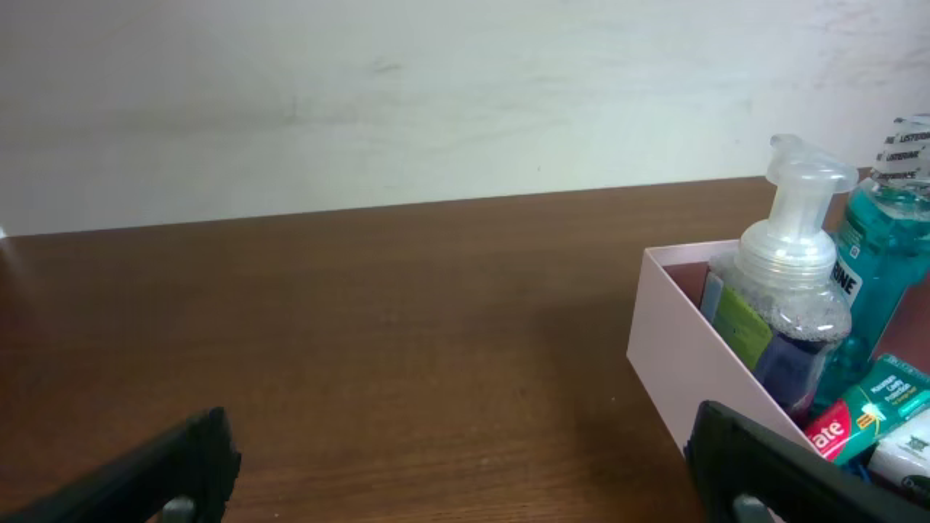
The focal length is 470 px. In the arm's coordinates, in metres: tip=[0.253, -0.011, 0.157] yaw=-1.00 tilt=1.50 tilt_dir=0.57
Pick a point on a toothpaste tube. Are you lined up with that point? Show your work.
Toothpaste tube: pixel (890, 397)
Going straight down, the gripper lands: below the picture
Gap right in the picture ≈ 0.230 m
Gap up in the picture ≈ 0.122 m
Picture right, in the arm's axes = (cos(yaw), sin(yaw)) = (cos(-1.00), sin(-1.00)) = (0.540, -0.841)
Picture up, in the arm's axes = (-sin(yaw), cos(yaw)) = (0.841, 0.540)
Move = gap right × picture right + gap up × picture up = 0.230 × (0.540, -0.841) + 0.122 × (0.841, 0.540) = (0.227, -0.128) m
Goal = tip + move = (0.253, -0.011) + (0.227, -0.128) = (0.480, -0.139) m
Length of the move = √(0.227² + (-0.128)²) = 0.261 m
Lined up (within 0.02 m)? 0.261 ≥ 0.02, so no
